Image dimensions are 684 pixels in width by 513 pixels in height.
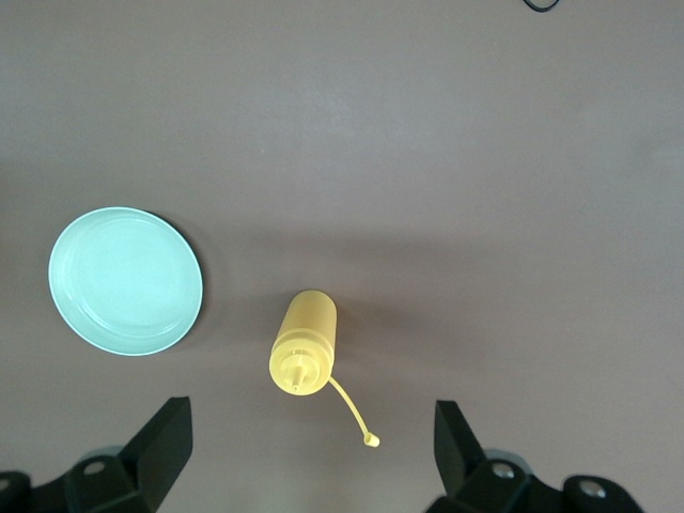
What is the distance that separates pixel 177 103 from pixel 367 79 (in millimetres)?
235

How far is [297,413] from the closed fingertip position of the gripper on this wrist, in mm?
465

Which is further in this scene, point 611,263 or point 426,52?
point 611,263

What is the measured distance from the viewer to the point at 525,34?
0.491 metres

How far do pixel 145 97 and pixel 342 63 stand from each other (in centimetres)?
24.6

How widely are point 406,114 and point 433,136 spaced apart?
0.140 ft

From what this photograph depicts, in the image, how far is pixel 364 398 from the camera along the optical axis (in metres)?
0.590

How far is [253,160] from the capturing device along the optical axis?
1.714ft

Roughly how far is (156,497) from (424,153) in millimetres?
473

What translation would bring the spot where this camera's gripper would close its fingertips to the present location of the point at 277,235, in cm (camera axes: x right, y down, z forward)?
(-7.7, -9.0, 37.8)

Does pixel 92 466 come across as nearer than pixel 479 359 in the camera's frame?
Yes

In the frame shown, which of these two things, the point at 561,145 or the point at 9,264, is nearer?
the point at 561,145

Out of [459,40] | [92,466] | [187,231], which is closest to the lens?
[92,466]

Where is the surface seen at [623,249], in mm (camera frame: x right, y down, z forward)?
(370, -12, 544)

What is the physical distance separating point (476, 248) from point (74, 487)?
0.509m

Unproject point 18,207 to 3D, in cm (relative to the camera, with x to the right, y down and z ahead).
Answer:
(-42.6, -6.6, 53.6)

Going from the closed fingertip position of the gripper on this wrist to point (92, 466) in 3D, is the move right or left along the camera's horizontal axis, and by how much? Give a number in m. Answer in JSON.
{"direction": "left", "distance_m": 0.053}

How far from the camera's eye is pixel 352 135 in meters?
0.515

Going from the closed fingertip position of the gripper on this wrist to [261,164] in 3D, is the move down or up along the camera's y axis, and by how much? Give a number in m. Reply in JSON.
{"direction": "up", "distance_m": 0.179}

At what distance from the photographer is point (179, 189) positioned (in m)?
0.530

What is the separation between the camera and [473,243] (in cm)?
54.2

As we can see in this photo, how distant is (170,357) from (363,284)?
11.44 inches

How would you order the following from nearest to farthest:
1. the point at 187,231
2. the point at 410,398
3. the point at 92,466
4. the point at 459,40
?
the point at 92,466
the point at 459,40
the point at 187,231
the point at 410,398

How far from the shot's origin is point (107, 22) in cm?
49.0

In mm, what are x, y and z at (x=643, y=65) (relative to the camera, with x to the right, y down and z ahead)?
(363, -234, 497)

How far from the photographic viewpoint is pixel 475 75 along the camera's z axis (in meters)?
0.500

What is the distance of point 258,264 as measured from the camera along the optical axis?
0.550m
